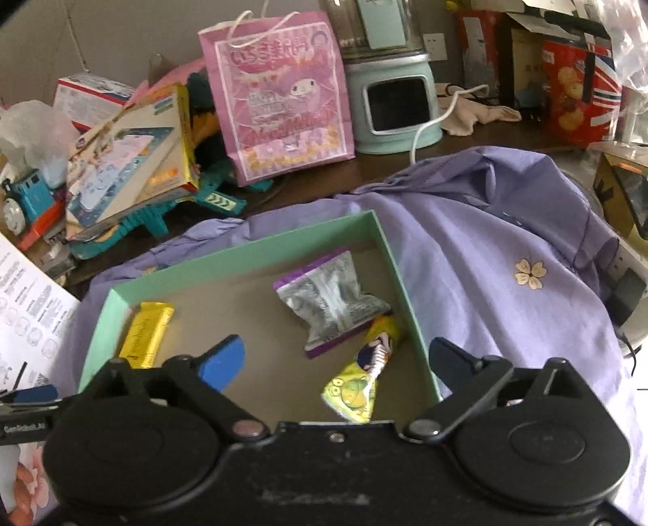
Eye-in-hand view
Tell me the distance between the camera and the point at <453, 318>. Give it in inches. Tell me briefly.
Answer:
About 11 inches from the camera.
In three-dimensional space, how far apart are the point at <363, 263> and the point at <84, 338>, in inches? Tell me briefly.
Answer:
Around 19 inches.
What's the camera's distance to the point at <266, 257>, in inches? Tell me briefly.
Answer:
Roughly 14 inches.
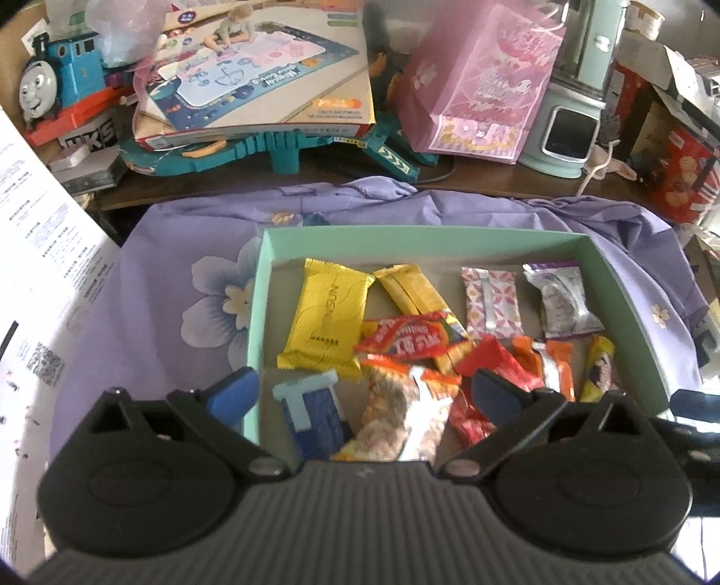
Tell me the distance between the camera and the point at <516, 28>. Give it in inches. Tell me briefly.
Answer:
About 11 inches from the camera.
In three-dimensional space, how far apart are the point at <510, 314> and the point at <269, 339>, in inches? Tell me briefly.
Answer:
Around 9 inches.
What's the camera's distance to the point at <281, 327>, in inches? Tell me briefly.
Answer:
Roughly 12 inches.
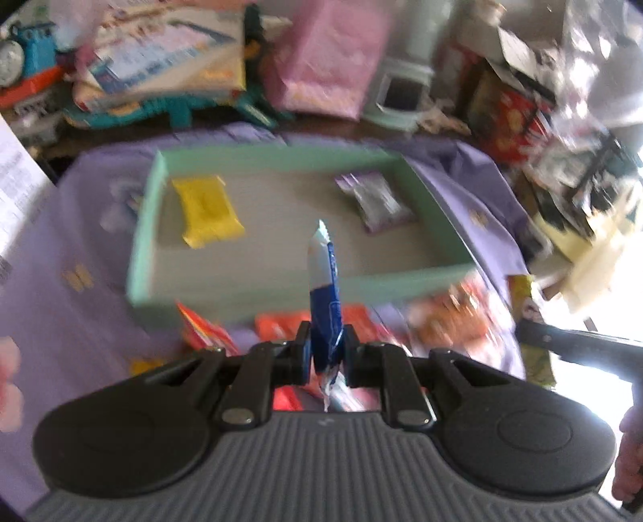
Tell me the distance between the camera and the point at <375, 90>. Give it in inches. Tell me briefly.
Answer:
About 24 inches from the camera.
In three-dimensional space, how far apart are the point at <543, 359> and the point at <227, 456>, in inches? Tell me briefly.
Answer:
Around 9 inches.
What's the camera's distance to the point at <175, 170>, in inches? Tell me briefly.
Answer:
Roughly 15 inches.
